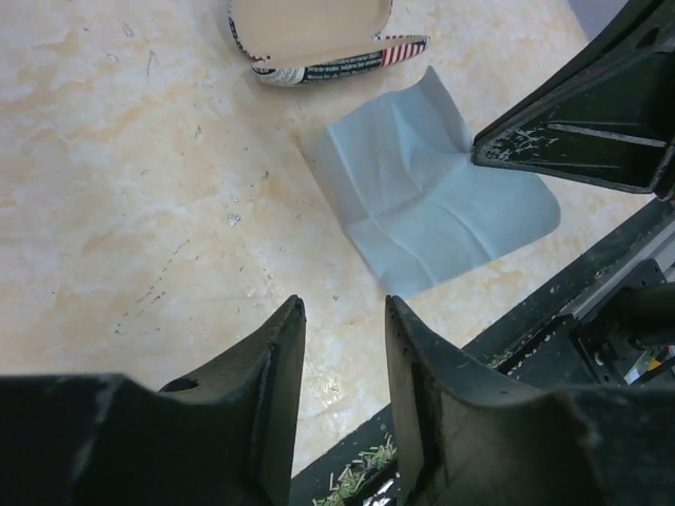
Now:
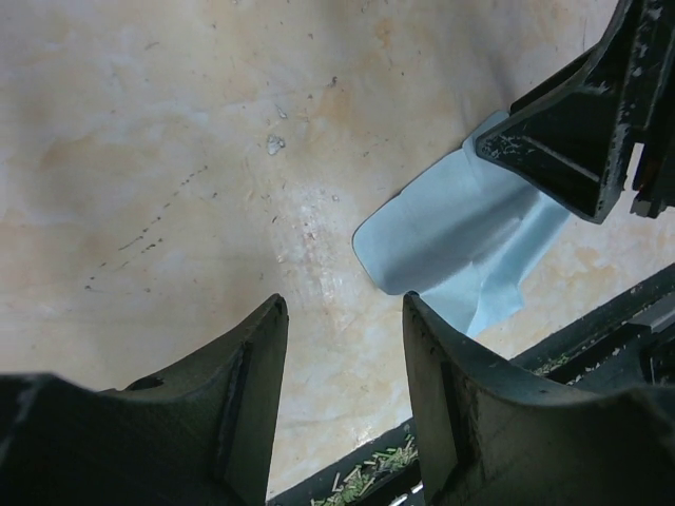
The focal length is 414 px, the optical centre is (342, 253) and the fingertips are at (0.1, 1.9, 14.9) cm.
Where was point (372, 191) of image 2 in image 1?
[309, 240]
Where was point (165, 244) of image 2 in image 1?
[166, 295]
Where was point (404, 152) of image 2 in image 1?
[326, 211]
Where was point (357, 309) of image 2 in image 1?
[314, 326]
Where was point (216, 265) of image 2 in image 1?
[204, 305]
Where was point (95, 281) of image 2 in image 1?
[121, 327]
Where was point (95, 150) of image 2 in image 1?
[114, 240]
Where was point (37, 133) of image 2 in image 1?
[78, 234]
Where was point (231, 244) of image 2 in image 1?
[213, 289]
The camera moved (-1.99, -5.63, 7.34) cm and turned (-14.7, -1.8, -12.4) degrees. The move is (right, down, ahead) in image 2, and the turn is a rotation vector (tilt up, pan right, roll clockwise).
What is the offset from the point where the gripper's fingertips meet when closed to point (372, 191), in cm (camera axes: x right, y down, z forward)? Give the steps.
In image 1: (309, 240)
Lens distortion: small
With the camera's turn undone = (309, 240) rotated by (14.7, 1.8, 12.4) degrees = (336, 126)
Disparity in y = 126 - 191 = -65 px
Pixels from centre = 126 - 253 = -127 px
Depth = (focal length * move down - pixels from centre * move ahead) / disparity = (414 * (-5.63) - (-127) * 7.34) / (-65) = (-2330.82 - (-932.18)) / (-65) = -1398.64 / (-65) = 21.5 cm
Right of the camera = (x - centre x) * depth / focal length = (372 - 342) * 21.5 / 414 = 1.6 cm
Down from the camera = (y - centre y) * depth / focal length = (191 - 253) * 21.5 / 414 = -3.2 cm
Offset = (right, down, depth) - fingertips = (1.6, -3.2, 21.5) - (0.1, 1.9, 14.9) = (1.5, -5.1, 6.6) cm
Between the fingers? no
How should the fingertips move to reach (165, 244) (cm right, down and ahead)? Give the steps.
In image 1: (166, 295)
Lens distortion: small
With the camera's turn undone = (166, 295) rotated by (14.7, 1.8, 12.4) degrees = (185, 151)
Disparity in y = 151 - 244 = -93 px
Pixels from centre = 151 - 253 = -102 px
Depth = (focal length * move down - pixels from centre * move ahead) / disparity = (414 * (-5.63) - (-102) * 7.34) / (-93) = (-2330.82 - (-748.68)) / (-93) = -1582.14 / (-93) = 17.0 cm
Right of the camera = (x - centre x) * depth / focal length = (165 - 342) * 17.0 / 414 = -7.3 cm
Down from the camera = (y - centre y) * depth / focal length = (244 - 253) * 17.0 / 414 = -0.4 cm
Offset = (right, down, depth) - fingertips = (-7.3, -0.4, 17.0) - (0.1, 1.9, 14.9) = (-7.4, -2.3, 2.1) cm
Between the fingers? no
